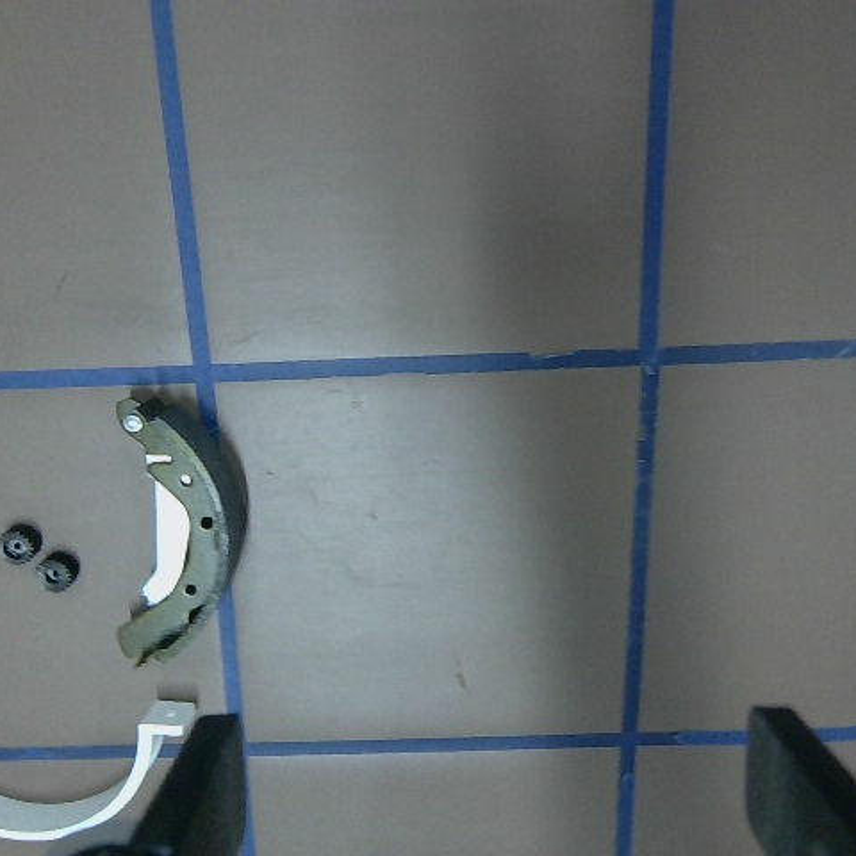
| remaining TCP advance to the small black bearing gear at pixel column 18, row 543 (centimeters) | 30.7 |
| side shift to align with the small black bearing gear at pixel column 18, row 543 (centimeters; use signs: + is right) | -24.7 |
